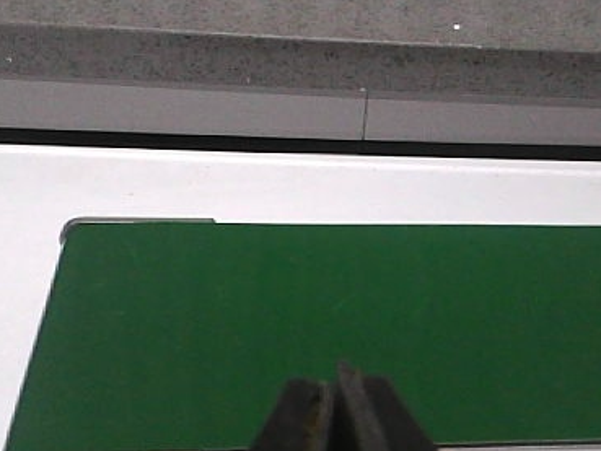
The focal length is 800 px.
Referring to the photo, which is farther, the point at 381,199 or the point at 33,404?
the point at 381,199

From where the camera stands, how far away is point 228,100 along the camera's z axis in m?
0.602

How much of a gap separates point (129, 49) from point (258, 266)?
24.0cm

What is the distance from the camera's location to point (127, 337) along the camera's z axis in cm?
36.3

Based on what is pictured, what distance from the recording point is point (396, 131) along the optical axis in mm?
624

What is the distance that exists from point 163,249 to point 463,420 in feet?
0.577

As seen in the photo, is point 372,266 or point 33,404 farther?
point 372,266

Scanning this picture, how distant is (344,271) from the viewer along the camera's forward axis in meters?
0.408

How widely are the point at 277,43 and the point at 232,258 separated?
21.5 centimetres

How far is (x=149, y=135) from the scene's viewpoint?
621 mm

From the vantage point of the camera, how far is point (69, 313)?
1.229 ft

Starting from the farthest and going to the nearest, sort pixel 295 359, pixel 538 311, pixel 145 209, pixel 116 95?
pixel 116 95 → pixel 145 209 → pixel 538 311 → pixel 295 359

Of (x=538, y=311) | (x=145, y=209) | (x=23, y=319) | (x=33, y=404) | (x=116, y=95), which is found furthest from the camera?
(x=116, y=95)

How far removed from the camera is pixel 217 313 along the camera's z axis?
37.9 centimetres

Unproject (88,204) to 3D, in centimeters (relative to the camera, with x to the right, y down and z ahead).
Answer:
(-14.6, -1.4, 55.9)

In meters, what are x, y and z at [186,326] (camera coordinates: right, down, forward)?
(-0.053, 0.047, 0.372)

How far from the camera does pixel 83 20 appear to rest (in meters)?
0.570

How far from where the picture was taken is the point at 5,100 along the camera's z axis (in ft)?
1.963

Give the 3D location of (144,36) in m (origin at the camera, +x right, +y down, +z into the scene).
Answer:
(-0.108, -0.131, 0.566)

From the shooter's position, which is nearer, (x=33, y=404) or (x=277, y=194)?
(x=33, y=404)

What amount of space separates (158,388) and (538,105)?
0.395 m

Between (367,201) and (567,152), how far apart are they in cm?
18.1

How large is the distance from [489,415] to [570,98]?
344 millimetres
